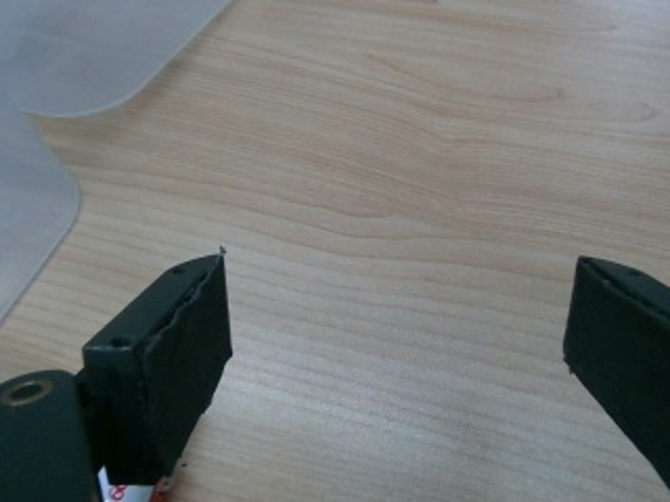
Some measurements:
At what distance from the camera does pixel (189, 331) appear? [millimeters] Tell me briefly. Seen from the camera, pixel (189, 331) lies at a depth of 79 mm.
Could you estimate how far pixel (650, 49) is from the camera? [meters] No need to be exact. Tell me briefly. Along the camera's viewing axis, pixel (650, 49) is 0.23 m out.
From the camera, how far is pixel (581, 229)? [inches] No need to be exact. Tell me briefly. The depth of pixel (581, 229) is 7 in.
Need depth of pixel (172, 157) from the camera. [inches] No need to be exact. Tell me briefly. Looking through the camera, pixel (172, 157) is about 8 in away.
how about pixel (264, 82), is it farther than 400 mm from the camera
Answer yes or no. No.
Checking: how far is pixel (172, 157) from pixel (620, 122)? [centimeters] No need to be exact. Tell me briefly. Straight-line distance, pixel (172, 157) to pixel (620, 122): 21 cm.
